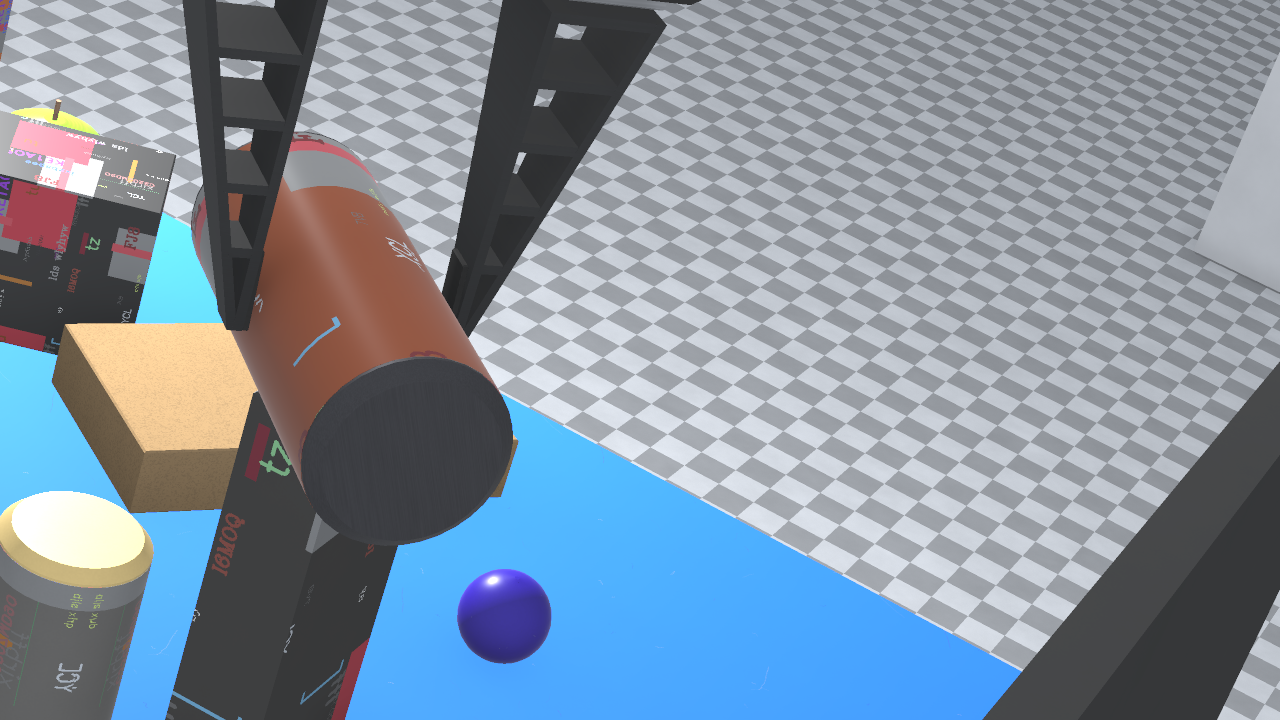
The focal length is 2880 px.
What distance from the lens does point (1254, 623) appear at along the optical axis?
48.50 inches

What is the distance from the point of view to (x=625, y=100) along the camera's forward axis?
3552mm

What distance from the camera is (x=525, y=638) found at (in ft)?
3.925

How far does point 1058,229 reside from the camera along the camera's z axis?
3.604m

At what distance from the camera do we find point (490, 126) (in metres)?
0.737

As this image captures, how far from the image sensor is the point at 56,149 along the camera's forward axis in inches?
51.84

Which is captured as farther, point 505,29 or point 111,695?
point 111,695

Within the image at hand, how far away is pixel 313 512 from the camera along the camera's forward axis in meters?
1.011

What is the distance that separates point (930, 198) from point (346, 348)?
2.915m

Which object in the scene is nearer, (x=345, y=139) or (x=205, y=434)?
(x=205, y=434)

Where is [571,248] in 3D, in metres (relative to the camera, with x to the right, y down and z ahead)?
(-0.075, -0.122, 3.150)

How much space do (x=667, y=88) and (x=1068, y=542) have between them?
977 mm

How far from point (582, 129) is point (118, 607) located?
0.317 meters

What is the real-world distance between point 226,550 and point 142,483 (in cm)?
20.4

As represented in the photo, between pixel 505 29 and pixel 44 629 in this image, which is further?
pixel 44 629

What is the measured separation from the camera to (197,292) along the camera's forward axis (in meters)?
1.415

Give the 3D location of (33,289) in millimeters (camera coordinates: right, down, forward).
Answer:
(-275, -32, 1308)
